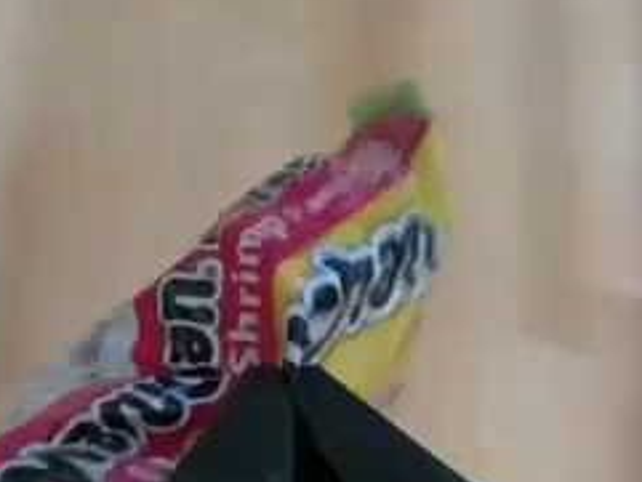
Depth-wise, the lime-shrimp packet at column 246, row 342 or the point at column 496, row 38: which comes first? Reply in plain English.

The lime-shrimp packet at column 246, row 342 is nearer the lens.

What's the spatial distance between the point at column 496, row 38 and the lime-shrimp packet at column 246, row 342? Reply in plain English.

Roughly 25.8 cm.

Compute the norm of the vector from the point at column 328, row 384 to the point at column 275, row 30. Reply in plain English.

Around 22.1 cm.

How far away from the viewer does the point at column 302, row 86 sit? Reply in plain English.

Depth: 30.3 cm.

